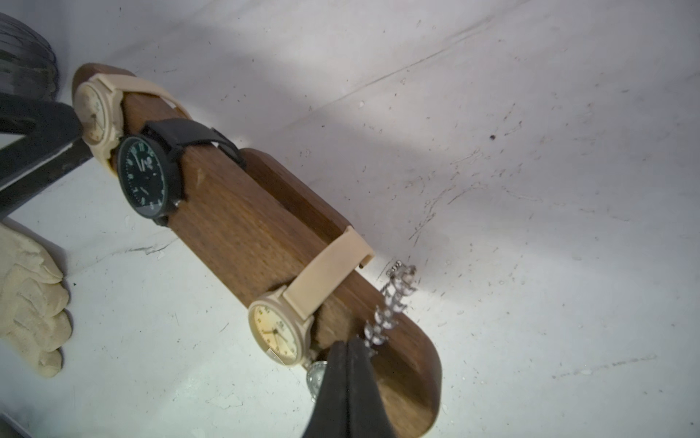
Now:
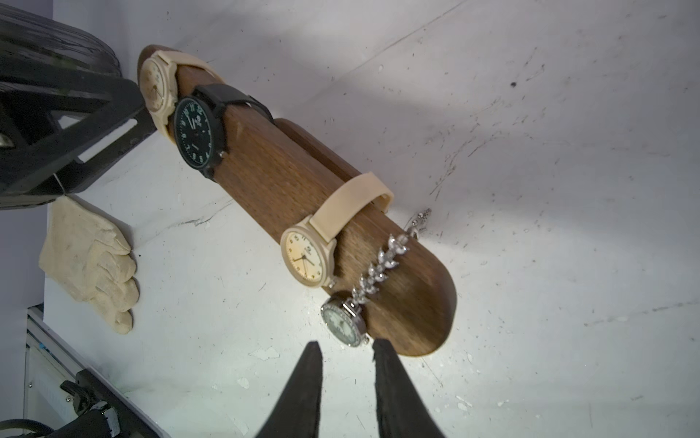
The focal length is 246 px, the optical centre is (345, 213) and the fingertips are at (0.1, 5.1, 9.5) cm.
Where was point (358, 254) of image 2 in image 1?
[338, 330]
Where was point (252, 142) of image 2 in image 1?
[216, 194]
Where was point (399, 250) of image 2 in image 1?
[386, 325]
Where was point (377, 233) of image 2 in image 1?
[360, 309]
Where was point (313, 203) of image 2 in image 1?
[287, 270]
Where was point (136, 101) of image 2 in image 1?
[69, 131]
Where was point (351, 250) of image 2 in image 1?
[330, 326]
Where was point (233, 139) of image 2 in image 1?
[193, 186]
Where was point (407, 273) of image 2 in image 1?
[393, 358]
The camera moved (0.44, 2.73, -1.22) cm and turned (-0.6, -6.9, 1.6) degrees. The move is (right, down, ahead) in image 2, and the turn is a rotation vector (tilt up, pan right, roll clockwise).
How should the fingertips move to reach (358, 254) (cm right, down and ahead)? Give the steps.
In image 1: (338, 330)
Lens distortion: small
Corrected for the turn = (338, 330) rotated by (0.6, 6.9, -1.6) degrees = (371, 327)
Disparity in y = 327 - 254 = 73 px
Pixels from centre = 327 - 213 = 114 px
Depth = (focal length × move down - pixels from centre × move ahead) / disparity = (246 × 2.73 - 114 × (-1.22)) / 73 = (671.58 - (-139.08)) / 73 = 810.66 / 73 = 11.1 cm
Right of the camera ≈ 0.6 cm
Down from the camera ≈ 1.7 cm
Offset = (right, down, depth) - fingertips = (0.6, 1.7, 11.1) - (0.1, 5.1, 9.5) = (0.5, -3.4, 1.6) cm
Between the fingers? no
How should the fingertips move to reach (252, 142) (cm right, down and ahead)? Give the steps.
In image 1: (216, 194)
Lens distortion: small, but non-square pixels can throw off triangulation
Depth by eye ≈ 13.7 cm
Right of the camera ≈ -5.2 cm
Down from the camera ≈ -3.7 cm
Offset = (right, down, depth) - fingertips = (-5.2, -3.7, 13.7) - (0.1, 5.1, 9.5) = (-5.3, -8.8, 4.2) cm
Between the fingers? no
